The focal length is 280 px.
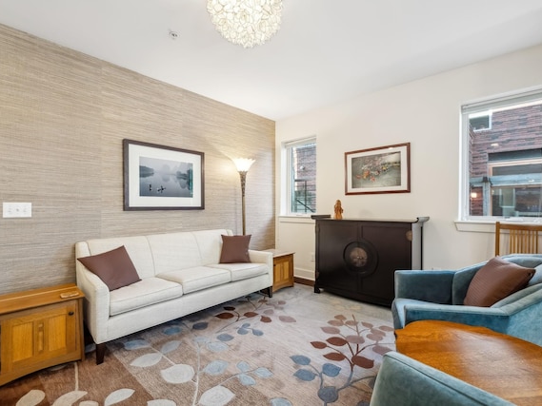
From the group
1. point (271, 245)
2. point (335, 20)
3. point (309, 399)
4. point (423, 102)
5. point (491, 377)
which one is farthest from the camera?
point (271, 245)

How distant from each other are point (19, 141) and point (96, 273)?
1.29 meters

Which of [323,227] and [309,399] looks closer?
[309,399]

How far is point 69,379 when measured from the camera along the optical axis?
188cm

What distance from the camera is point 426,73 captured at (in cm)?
309

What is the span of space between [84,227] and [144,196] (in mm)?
660

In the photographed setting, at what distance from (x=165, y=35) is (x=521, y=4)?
279cm

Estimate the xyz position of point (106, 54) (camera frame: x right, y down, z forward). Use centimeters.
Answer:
(-162, -146, 271)

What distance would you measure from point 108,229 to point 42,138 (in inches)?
39.2

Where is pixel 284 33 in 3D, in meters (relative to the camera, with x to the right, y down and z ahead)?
(0.11, -1.45, 2.36)

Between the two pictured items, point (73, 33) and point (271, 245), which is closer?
point (73, 33)

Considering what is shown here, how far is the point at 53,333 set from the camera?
1992mm

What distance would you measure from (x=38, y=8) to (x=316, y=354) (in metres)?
3.39

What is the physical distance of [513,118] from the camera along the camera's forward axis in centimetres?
277

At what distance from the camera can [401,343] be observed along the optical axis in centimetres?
120

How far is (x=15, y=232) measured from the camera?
230cm

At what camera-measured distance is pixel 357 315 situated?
9.59 feet

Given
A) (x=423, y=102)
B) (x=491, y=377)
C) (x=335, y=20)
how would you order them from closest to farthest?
(x=491, y=377)
(x=335, y=20)
(x=423, y=102)

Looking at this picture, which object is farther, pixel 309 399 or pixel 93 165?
pixel 93 165

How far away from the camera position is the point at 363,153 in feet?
12.1

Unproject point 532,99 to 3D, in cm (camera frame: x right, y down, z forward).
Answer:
(252, -100, 262)

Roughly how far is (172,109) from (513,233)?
387 centimetres

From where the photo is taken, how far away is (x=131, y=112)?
3033 mm
